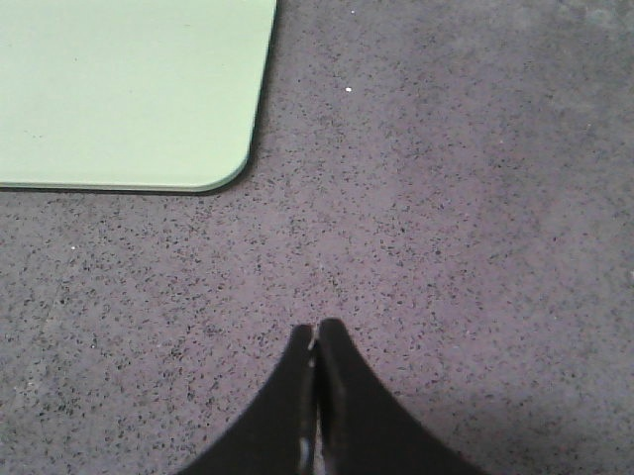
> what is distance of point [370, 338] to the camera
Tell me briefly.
Roughly 27.4 cm from the viewpoint.
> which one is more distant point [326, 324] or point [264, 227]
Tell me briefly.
Point [264, 227] is further.
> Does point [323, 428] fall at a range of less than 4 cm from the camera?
no
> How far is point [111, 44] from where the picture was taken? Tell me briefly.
Roughly 43.8 cm from the viewpoint.
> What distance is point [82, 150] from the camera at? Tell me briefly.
About 36.5 cm.
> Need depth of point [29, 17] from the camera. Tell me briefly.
Roughly 46.6 cm from the viewpoint.
